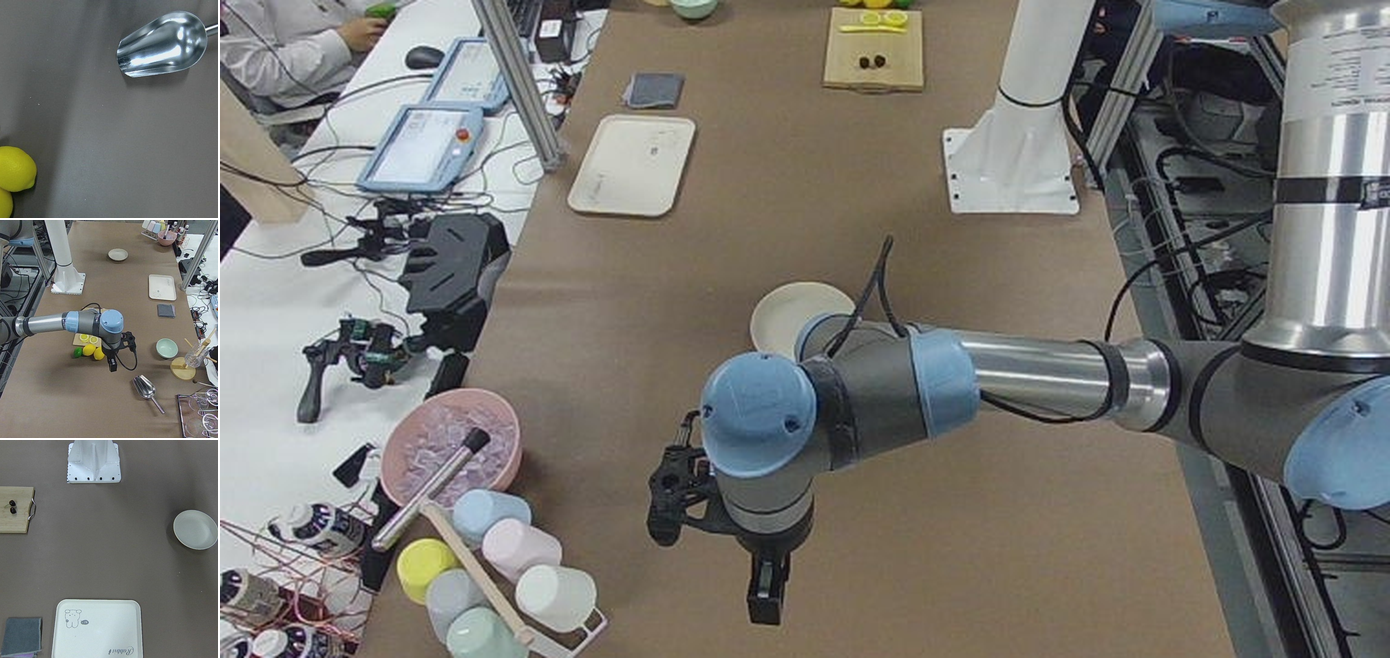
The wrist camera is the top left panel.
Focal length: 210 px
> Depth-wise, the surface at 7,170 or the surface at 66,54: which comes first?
surface at 7,170
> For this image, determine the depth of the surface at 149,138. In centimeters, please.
40.1
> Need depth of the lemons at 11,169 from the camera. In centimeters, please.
33.0
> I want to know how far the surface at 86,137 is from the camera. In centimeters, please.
39.2
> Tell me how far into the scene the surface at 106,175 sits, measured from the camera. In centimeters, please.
39.8
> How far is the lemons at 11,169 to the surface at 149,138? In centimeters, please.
24.8
